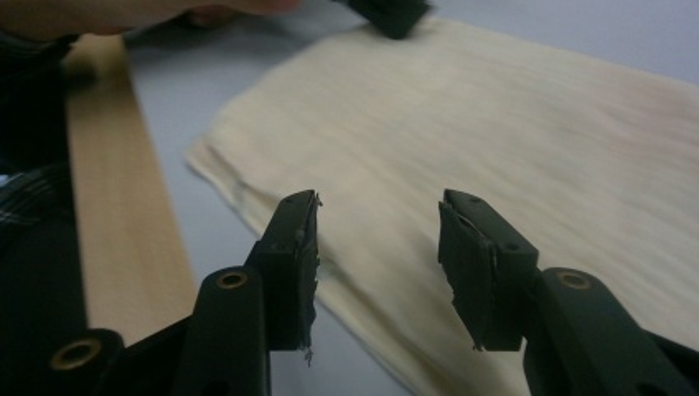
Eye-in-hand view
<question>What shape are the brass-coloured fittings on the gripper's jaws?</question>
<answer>Round, like small rings</answer>
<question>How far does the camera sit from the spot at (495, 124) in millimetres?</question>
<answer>154 millimeters</answer>
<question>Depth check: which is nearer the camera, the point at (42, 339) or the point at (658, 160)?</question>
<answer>the point at (658, 160)</answer>
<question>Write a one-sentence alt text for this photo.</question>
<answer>A robot gripper's two dark jaws are open above a cream cloth lying on a pale table.</answer>
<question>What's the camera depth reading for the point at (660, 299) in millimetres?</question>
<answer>109 millimeters</answer>
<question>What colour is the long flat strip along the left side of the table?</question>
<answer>The strip is a light tan, wood-like colour.</answer>
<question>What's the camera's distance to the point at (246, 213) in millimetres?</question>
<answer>148 millimeters</answer>
